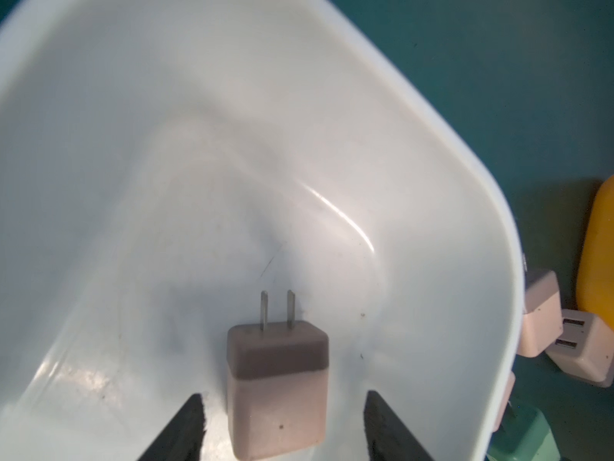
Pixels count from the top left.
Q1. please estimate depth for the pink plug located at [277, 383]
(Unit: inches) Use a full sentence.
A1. The z-distance from the camera to the pink plug located at [277, 383] is 3.6 inches.

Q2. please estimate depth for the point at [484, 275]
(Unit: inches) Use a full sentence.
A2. The z-distance from the camera to the point at [484, 275] is 4.1 inches.

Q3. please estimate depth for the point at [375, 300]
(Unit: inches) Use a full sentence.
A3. The z-distance from the camera to the point at [375, 300] is 5.7 inches.

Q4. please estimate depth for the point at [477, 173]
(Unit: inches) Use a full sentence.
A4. The z-distance from the camera to the point at [477, 173] is 3.6 inches.

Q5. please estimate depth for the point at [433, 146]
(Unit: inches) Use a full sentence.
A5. The z-distance from the camera to the point at [433, 146] is 3.5 inches.

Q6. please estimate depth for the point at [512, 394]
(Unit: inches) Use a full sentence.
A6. The z-distance from the camera to the point at [512, 394] is 8.0 inches.

